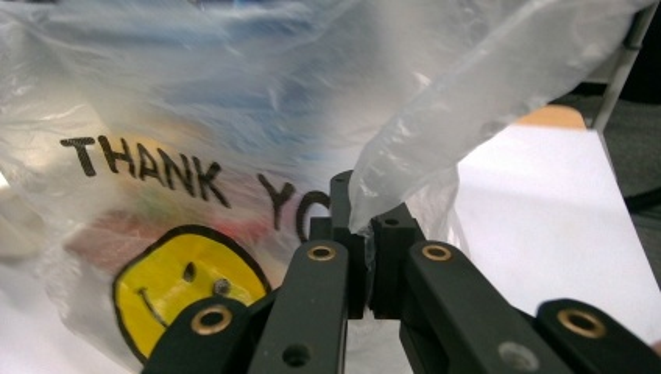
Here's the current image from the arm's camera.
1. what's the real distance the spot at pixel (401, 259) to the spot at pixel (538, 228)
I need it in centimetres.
~24.6 cm
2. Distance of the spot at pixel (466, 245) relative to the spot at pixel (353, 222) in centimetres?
~21.3 cm
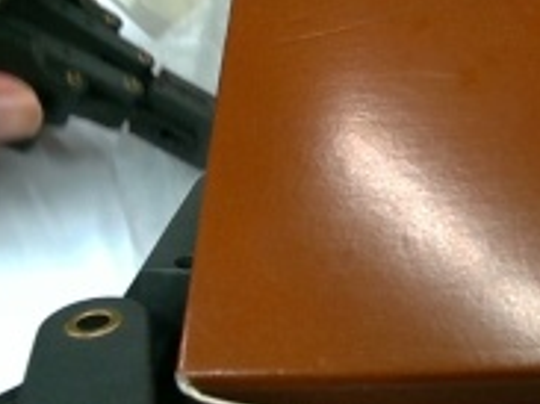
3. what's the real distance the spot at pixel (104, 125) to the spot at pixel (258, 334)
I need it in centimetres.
~18.3 cm
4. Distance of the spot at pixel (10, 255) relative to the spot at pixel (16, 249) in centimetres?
~0.3 cm
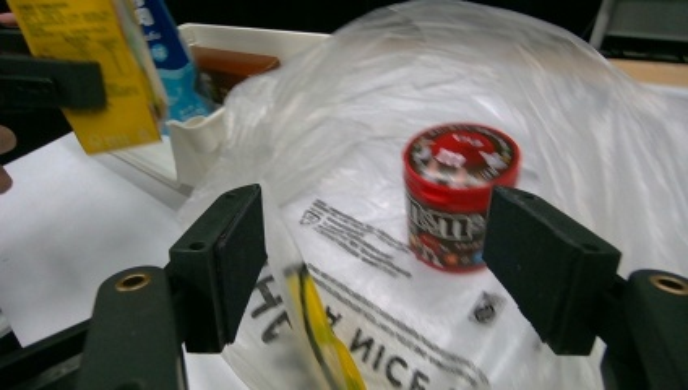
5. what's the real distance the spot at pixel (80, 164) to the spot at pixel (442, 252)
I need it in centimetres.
~43.4 cm
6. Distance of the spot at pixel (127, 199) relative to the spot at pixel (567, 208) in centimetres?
~37.8 cm
